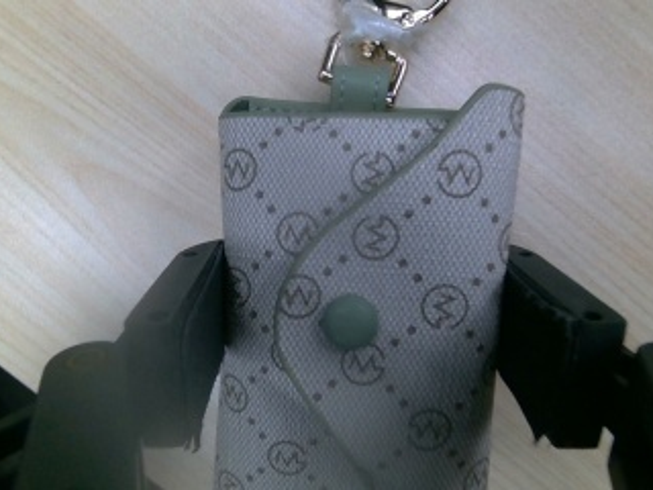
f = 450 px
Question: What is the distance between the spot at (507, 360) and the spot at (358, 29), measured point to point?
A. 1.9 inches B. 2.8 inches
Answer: B

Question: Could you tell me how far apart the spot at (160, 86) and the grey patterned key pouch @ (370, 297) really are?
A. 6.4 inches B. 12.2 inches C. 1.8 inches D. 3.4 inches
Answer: D

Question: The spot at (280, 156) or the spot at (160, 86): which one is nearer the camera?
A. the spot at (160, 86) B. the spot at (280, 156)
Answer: B

